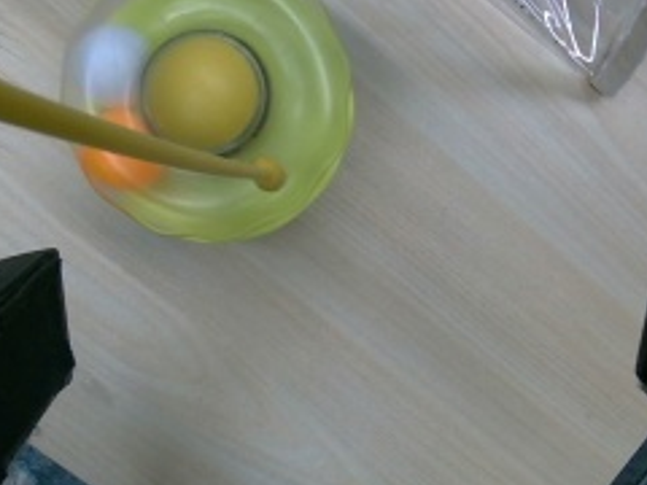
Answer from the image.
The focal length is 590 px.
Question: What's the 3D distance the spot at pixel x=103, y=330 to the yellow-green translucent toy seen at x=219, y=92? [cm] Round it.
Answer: 12 cm

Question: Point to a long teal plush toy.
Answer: No long teal plush toy in this image

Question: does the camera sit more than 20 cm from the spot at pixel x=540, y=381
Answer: Yes

